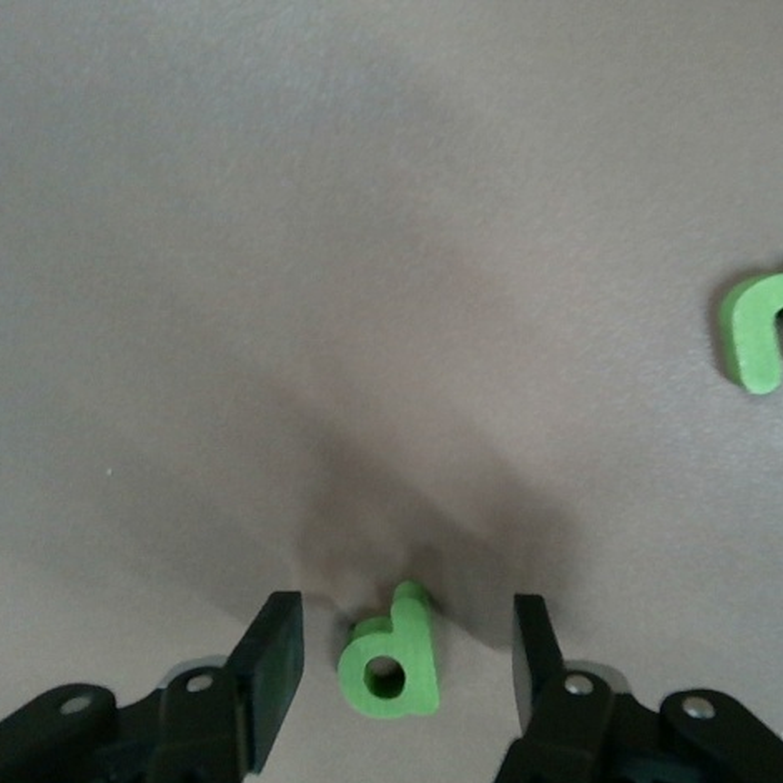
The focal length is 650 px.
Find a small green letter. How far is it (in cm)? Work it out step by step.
Location: (394, 690)
Opposite edges: (341, 656), (430, 646)
Apparent size = sqrt((430 - 341)^2 + (656 - 646)^2) = 90 px
Real size ≈ 2.2 cm
Distance = focal length * real size / apparent size = 650 * 2.2 / 90 = 15.9 cm
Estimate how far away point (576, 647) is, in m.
0.16
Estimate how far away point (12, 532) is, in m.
0.16
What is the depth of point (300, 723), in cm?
16.8
